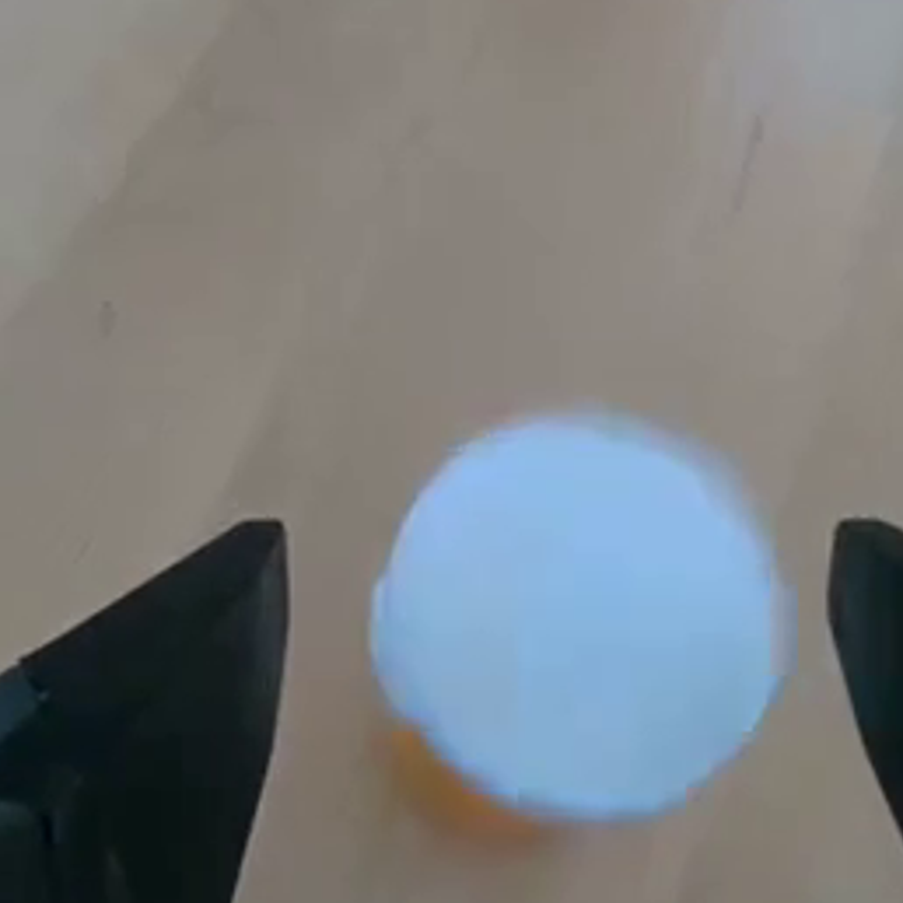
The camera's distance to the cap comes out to 4.9 inches.
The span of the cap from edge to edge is 1.8 inches.
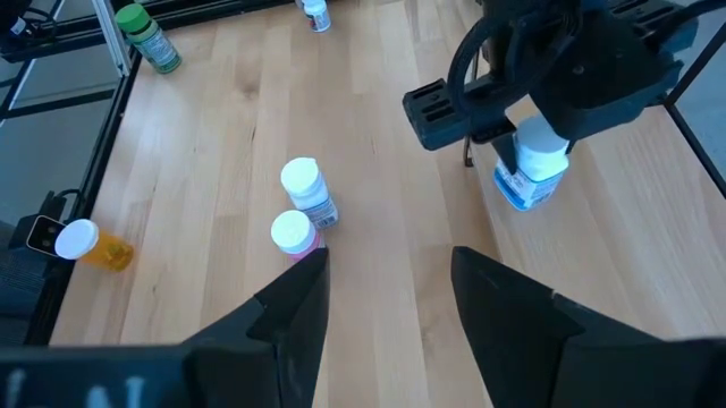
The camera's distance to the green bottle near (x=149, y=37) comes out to 22.3 inches.
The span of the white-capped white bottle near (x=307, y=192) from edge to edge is 1.4 inches.
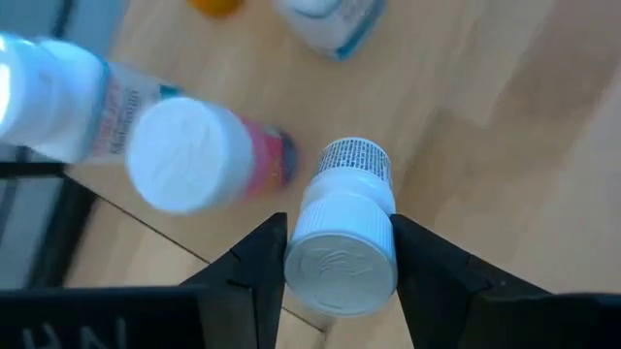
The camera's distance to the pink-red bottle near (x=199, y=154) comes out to 3.8 inches.
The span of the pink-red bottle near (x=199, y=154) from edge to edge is 1.4 inches.
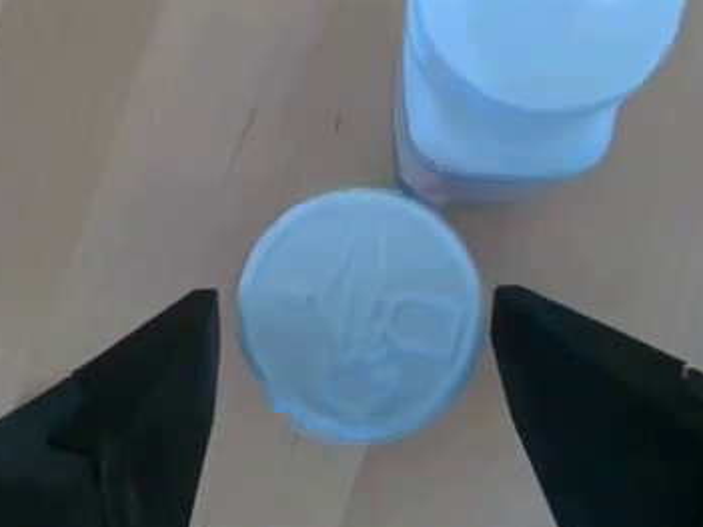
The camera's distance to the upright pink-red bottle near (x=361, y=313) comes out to 3.8 inches.
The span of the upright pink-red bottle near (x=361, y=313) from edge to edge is 1.4 inches.
